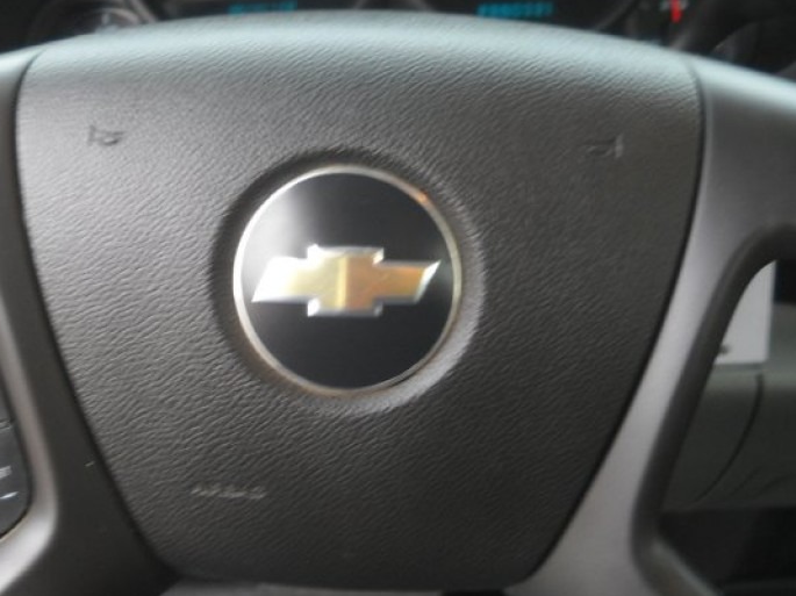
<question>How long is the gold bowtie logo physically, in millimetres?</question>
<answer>47 millimeters</answer>
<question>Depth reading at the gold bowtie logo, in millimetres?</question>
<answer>496 millimeters</answer>
